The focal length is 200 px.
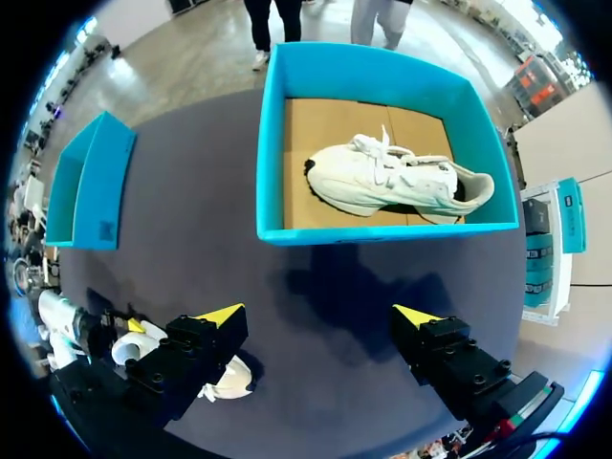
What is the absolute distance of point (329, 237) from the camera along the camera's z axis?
0.179 metres

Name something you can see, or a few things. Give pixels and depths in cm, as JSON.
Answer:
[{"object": "white sneaker", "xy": [397, 179], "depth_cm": 23.5}]

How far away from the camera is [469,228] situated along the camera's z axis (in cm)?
18.8

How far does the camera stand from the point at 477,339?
1.048 ft

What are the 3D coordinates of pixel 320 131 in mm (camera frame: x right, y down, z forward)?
(2, -186, 328)

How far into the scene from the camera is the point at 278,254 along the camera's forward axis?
31.0 centimetres

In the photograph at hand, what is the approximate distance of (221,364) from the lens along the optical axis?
0.069m

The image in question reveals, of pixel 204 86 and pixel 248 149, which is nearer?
pixel 248 149

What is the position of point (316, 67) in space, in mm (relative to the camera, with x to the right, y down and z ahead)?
(-6, -284, 254)

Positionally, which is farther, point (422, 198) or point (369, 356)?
point (369, 356)

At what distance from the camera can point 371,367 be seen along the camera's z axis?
30.2cm

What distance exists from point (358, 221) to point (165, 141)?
1.458ft

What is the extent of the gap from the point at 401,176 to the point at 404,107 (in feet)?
0.791

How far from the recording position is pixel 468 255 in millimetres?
333

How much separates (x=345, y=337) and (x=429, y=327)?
0.888ft

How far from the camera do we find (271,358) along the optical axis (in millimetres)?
294

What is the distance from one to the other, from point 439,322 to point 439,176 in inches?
8.39

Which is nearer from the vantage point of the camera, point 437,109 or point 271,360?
point 271,360
